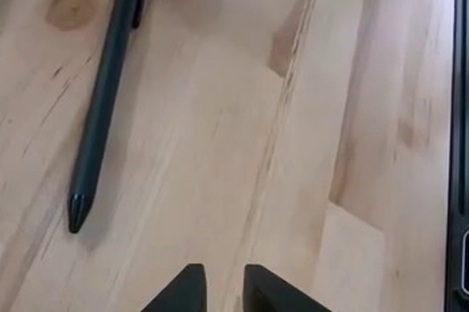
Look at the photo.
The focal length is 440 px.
**Question:** How far left or right should I steer the arm to line up with the dark pen at [128, 7]?
a) 41 millimetres to the right
b) 41 millimetres to the left
**Answer:** b

**Question:** How far must you still advance to be level with the dark pen at [128, 7]?
a) 126 millimetres
b) 65 millimetres
c) 34 millimetres
**Answer:** a

**Question:** What is the vertical displacement of the dark pen at [128, 7] from the gripper axis in the tool frame?
a) 76 millimetres down
b) 76 millimetres up
**Answer:** b

